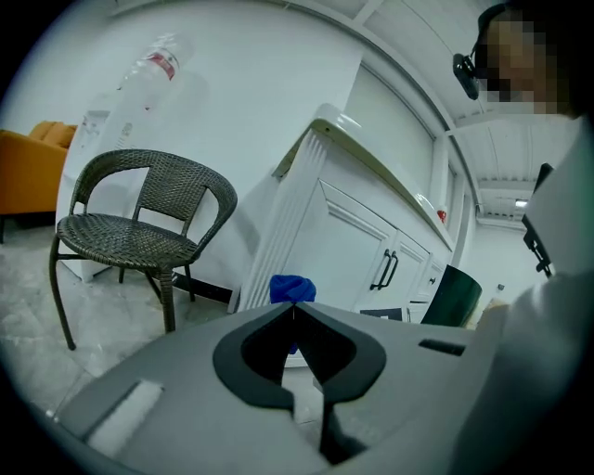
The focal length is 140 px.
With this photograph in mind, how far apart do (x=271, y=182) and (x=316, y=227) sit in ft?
1.748

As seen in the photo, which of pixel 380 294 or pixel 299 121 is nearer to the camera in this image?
pixel 380 294

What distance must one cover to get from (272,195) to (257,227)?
190mm

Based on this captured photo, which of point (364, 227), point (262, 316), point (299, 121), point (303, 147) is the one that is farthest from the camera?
point (299, 121)

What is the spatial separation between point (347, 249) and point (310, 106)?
0.923 m

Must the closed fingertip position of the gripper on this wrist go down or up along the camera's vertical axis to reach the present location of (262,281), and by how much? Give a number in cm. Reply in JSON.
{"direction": "down", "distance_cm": 3.9}

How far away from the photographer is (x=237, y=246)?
2.342ft

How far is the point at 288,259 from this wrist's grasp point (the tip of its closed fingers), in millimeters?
163

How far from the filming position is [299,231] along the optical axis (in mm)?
269

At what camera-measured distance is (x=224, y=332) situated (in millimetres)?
60

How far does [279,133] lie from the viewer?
0.679 meters

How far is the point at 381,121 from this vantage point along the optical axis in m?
1.040

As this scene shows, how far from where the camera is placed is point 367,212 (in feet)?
1.033

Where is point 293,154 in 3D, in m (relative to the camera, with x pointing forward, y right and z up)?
(0.370, -0.006, 0.229)

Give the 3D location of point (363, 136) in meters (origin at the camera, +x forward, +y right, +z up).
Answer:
(0.241, 0.141, 0.203)

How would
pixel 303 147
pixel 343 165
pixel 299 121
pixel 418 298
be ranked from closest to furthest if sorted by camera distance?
pixel 303 147 < pixel 343 165 < pixel 418 298 < pixel 299 121

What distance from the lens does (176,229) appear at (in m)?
0.569

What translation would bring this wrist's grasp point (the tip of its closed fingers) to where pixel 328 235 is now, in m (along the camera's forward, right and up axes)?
(0.184, 0.061, 0.052)

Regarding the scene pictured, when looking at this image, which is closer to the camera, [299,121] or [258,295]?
[258,295]

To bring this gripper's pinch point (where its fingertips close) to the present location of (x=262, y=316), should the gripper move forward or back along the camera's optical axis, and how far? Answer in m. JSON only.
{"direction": "back", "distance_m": 0.028}

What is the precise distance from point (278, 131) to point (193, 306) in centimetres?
106.7

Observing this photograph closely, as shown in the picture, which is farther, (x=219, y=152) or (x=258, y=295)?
(x=219, y=152)

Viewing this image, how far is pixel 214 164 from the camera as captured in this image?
61.3 centimetres

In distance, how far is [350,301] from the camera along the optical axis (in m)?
0.351

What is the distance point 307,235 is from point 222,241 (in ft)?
1.912

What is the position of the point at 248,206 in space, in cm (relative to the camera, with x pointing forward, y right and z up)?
(69.8, -24.5, 14.5)

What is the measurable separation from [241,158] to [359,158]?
60.2 centimetres
